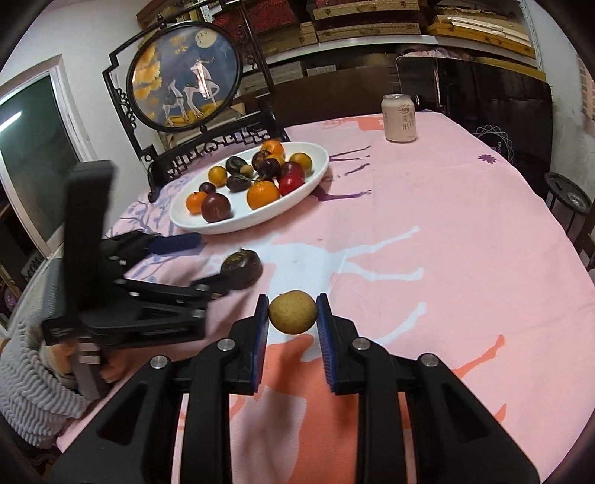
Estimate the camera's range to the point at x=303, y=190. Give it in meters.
0.252 meters
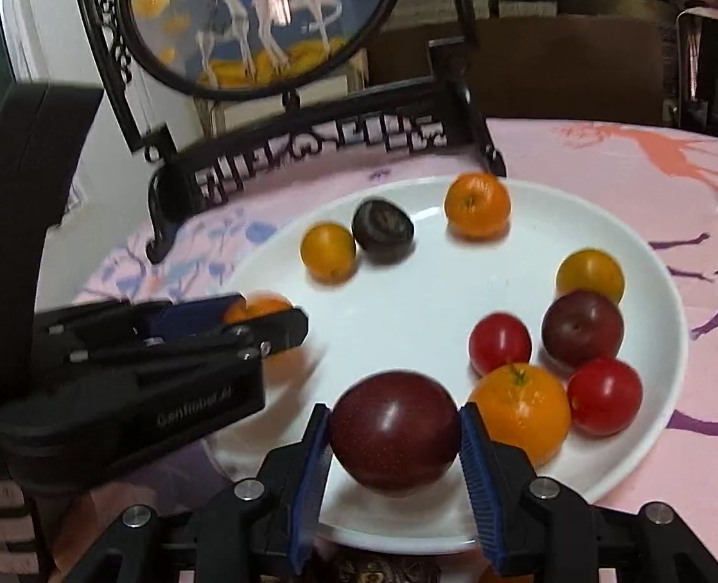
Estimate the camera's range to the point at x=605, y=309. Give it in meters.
0.142 meters
